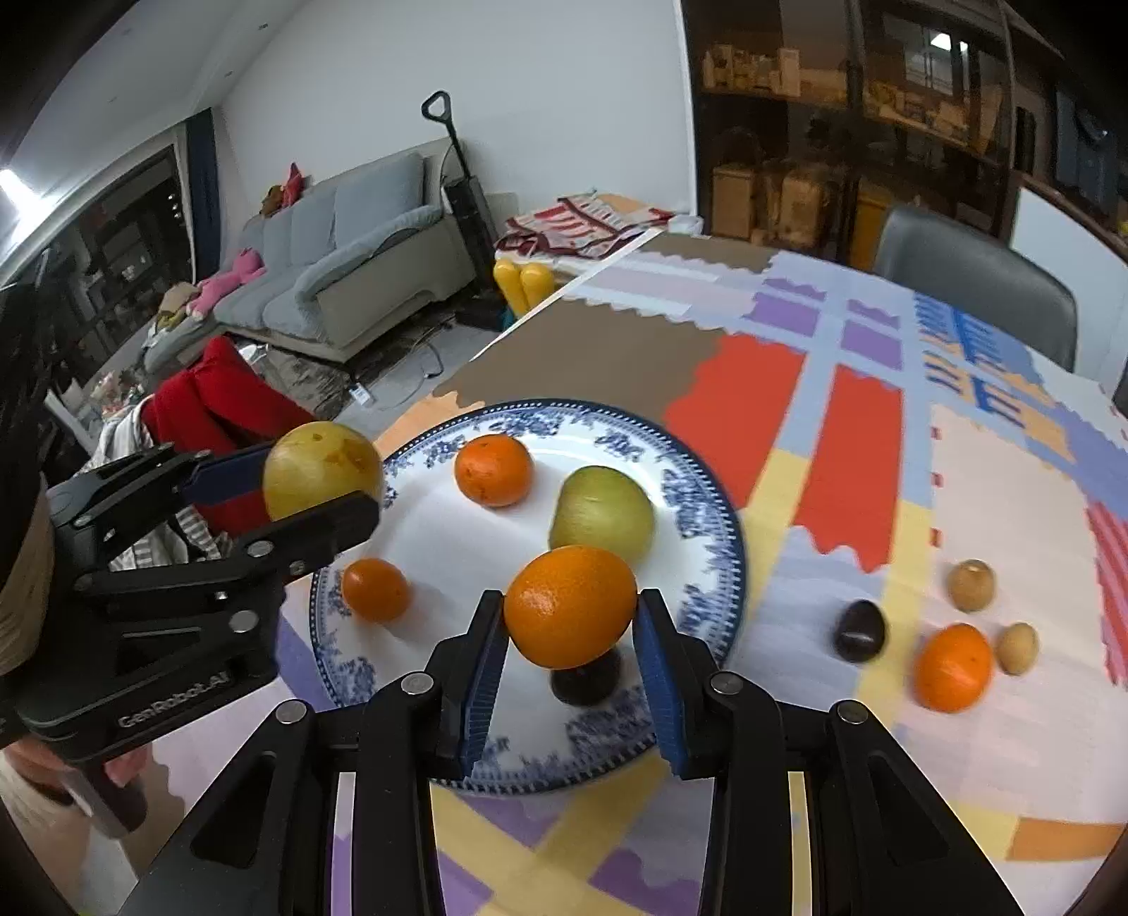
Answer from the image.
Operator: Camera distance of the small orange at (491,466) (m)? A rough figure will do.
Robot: 0.21 m
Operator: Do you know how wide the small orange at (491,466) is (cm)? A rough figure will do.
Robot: 4 cm
